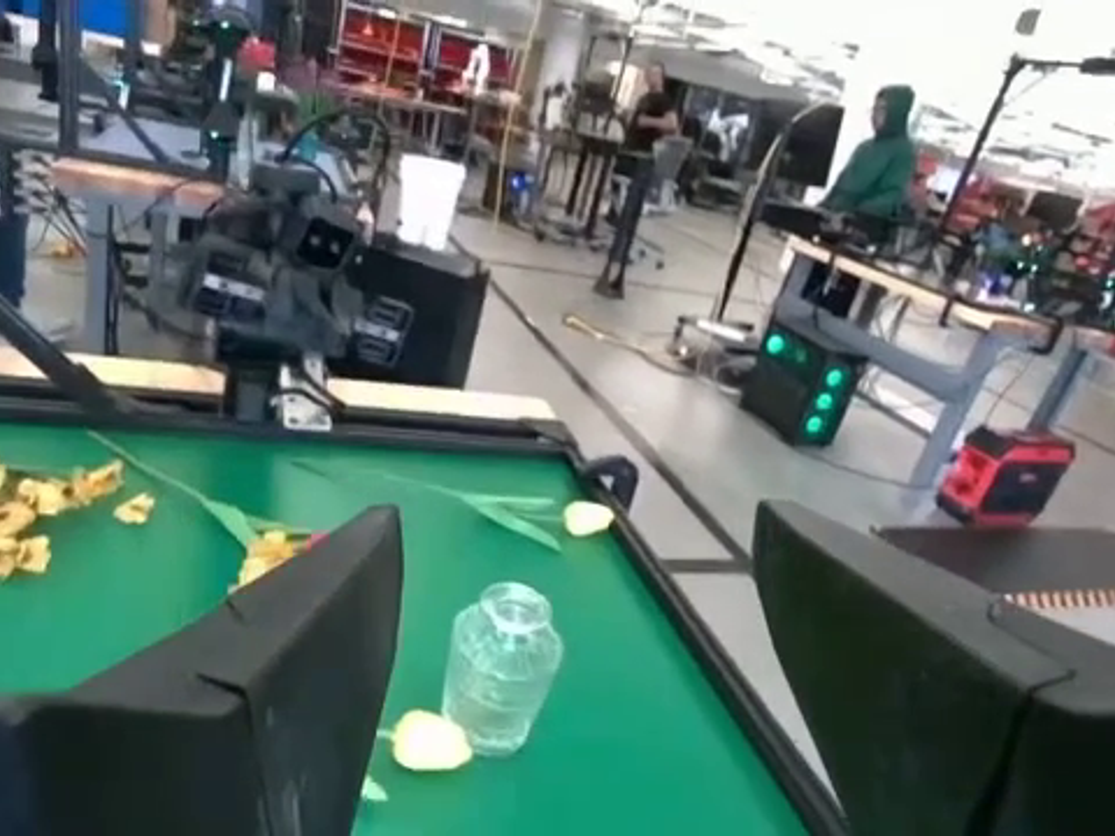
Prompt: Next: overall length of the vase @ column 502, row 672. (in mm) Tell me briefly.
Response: Somewhere around 110 mm.

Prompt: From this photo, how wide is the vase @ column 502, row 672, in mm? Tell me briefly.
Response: Approximately 70 mm.

